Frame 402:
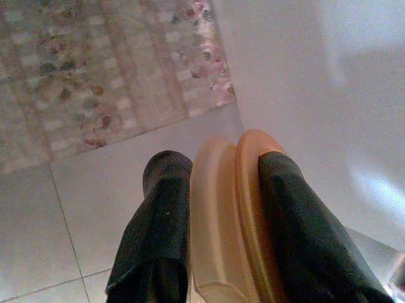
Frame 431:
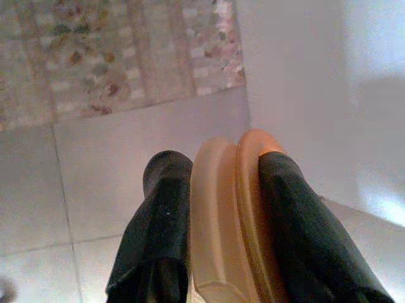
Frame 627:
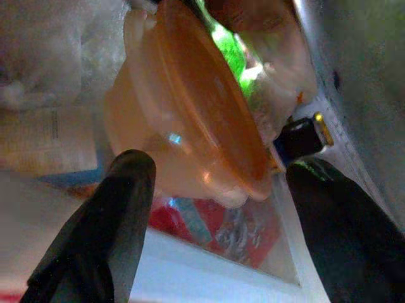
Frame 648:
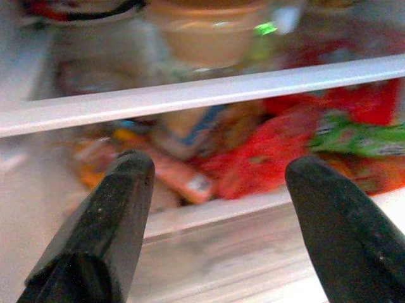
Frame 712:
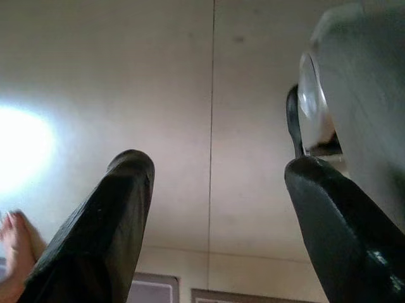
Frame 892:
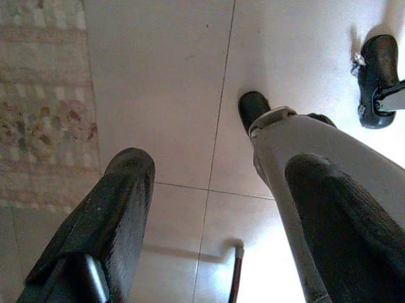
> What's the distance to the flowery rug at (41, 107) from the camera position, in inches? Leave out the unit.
24.8
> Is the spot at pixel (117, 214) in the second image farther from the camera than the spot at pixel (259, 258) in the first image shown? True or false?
true
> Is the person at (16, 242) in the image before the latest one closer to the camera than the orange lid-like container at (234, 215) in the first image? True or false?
false
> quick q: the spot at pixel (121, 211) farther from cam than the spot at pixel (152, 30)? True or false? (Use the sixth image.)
false
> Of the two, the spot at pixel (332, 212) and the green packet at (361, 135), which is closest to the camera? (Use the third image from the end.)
spot at pixel (332, 212)
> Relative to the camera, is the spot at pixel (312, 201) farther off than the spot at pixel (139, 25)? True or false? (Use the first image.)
false
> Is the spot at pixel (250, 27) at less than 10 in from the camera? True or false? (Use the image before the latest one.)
false
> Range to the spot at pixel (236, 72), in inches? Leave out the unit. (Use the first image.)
23.4
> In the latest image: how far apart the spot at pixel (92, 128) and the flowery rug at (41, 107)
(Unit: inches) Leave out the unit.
5.3
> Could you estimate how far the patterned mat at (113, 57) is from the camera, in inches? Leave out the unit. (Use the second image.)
23.8
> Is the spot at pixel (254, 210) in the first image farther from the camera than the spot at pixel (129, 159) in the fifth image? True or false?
false
